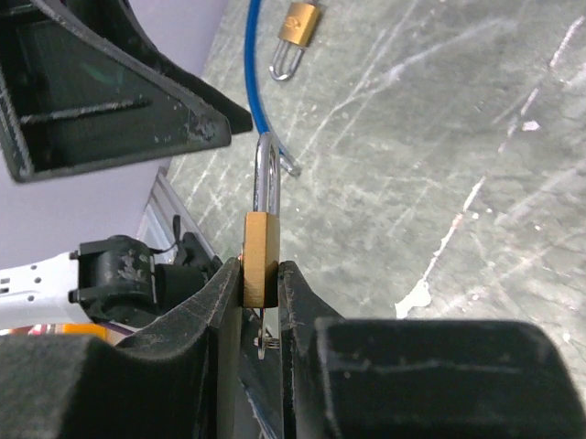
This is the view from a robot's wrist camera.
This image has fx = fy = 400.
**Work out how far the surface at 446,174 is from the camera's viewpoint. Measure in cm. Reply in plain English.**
The depth of the surface at 446,174 is 27.3 centimeters.

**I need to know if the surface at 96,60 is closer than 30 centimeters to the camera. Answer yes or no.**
Yes

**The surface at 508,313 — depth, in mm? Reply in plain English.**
The camera is separated from the surface at 508,313 by 229 millimeters.

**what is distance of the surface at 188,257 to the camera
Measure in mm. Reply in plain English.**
The estimated depth of the surface at 188,257 from the camera is 524 millimeters.

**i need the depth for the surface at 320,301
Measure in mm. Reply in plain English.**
In camera coordinates, the surface at 320,301 has a depth of 99 millimeters.

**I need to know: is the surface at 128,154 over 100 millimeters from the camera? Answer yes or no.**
Yes

